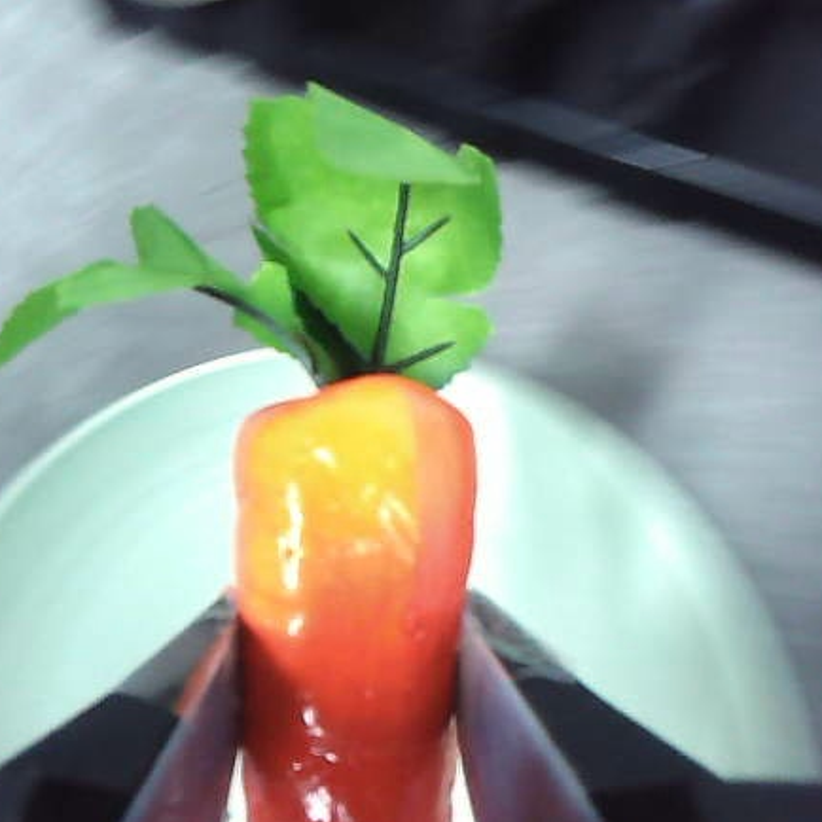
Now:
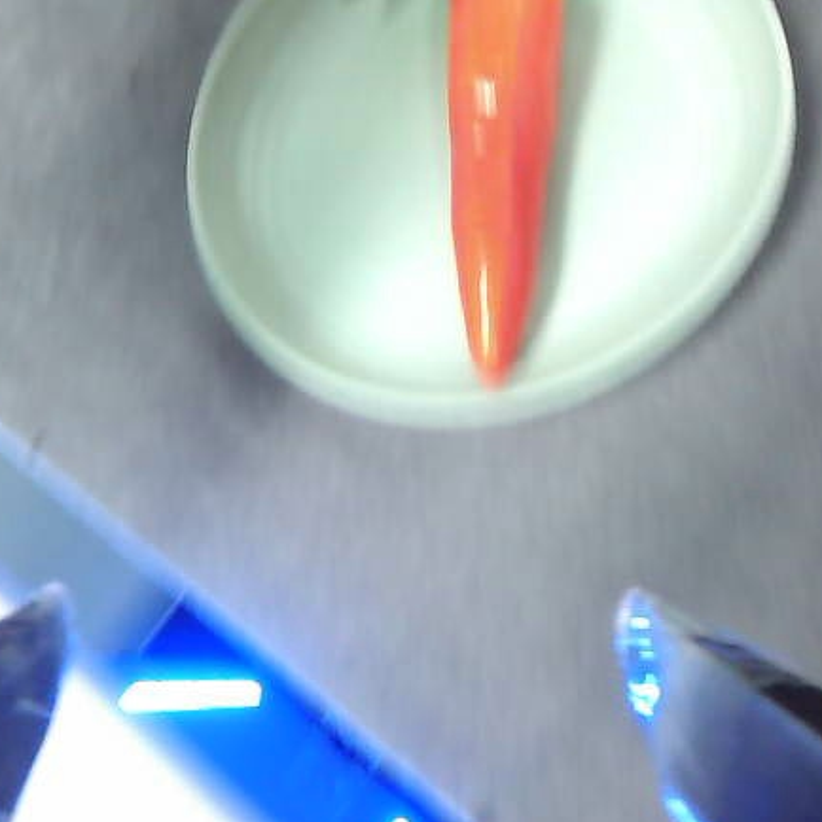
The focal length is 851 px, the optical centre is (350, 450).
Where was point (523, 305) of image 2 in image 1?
out of view
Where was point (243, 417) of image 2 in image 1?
out of view
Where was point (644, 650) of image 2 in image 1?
out of view
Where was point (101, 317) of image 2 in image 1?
out of view
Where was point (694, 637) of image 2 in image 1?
out of view
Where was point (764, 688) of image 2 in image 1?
on the gripper
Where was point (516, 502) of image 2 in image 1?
out of view
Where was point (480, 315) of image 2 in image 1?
out of view
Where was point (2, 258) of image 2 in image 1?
out of view
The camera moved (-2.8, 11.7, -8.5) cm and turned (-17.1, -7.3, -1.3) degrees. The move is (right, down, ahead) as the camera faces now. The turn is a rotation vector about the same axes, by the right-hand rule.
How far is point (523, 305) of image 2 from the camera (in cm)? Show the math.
Same point in image 1: out of view, so can't triangulate
Estimated depth ≈ 27.5 cm
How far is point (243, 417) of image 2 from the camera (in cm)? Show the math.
Same point in image 1: out of view, so can't triangulate
Estimated depth ≈ 31.7 cm
